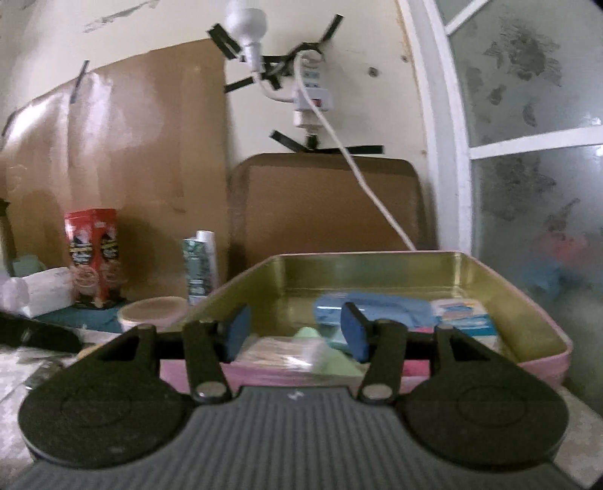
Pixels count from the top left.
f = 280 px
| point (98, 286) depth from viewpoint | 422 mm |
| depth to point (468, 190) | 461 mm |
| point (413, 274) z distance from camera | 406 mm |
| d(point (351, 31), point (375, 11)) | 102 mm |
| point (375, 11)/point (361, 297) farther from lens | Point (375, 11) |
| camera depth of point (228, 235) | 527 mm |
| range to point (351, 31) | 480 mm |
